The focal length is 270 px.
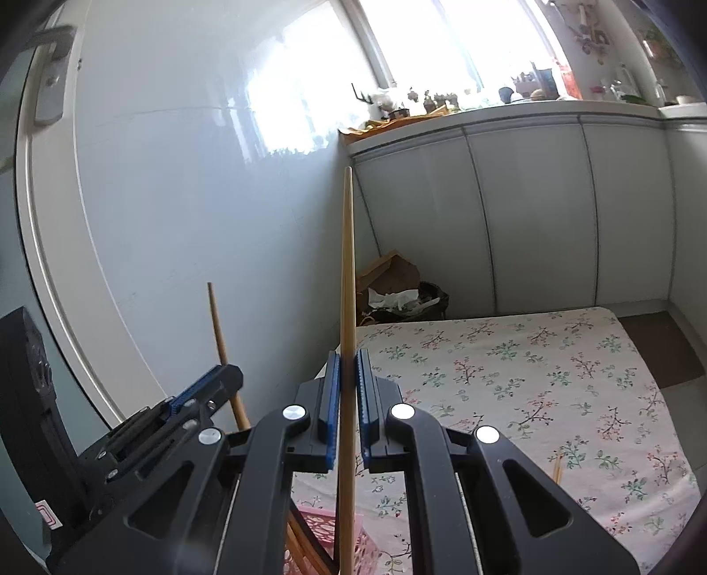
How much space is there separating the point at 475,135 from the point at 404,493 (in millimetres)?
879

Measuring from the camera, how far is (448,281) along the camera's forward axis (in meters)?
0.92

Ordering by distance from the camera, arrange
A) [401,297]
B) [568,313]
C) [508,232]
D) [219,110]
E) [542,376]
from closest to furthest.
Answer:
[542,376] → [568,313] → [219,110] → [401,297] → [508,232]

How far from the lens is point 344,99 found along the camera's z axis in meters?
0.88

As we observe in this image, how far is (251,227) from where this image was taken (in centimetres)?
52.4

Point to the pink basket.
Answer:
(354, 540)

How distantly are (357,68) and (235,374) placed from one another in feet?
4.86

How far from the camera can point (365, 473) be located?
11.18 inches

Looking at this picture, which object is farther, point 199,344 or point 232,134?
point 232,134

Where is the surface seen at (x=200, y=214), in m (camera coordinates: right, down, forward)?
(-0.267, -0.140, 0.422)

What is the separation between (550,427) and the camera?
0.24m

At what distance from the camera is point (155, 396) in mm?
227

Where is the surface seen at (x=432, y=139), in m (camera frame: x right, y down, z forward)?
(0.261, -0.482, 0.728)

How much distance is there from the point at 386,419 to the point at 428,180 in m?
0.86

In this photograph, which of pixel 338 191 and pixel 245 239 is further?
pixel 338 191

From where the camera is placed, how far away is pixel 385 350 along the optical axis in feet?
1.69

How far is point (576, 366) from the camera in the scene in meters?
0.29

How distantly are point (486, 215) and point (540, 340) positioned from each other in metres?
0.52

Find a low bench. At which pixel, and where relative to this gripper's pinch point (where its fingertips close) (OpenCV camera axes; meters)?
(553, 376), offset (0.300, 0.087, 0.176)
